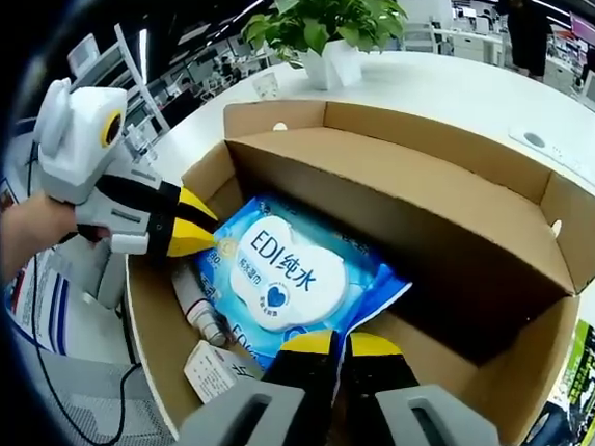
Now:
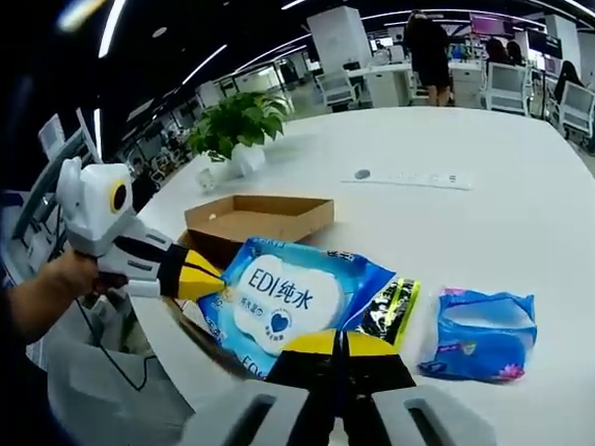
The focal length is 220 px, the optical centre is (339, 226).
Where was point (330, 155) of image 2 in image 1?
[469, 95]
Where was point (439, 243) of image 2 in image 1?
out of view
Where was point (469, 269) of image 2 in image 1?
out of view
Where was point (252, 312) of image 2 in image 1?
moved
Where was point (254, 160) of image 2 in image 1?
[348, 72]
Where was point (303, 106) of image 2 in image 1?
hidden
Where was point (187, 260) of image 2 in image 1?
moved
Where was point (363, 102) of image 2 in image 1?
hidden
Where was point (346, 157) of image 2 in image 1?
[495, 106]
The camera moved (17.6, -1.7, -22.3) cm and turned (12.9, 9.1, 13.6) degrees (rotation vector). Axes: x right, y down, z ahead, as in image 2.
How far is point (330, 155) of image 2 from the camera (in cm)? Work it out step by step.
Match in image 1: (469, 95)
Lens distortion: too large to triangulate
Depth ≈ 65.5 cm
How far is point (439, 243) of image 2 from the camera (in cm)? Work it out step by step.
Match in image 1: out of view, so can't triangulate
Depth ≈ 32.0 cm
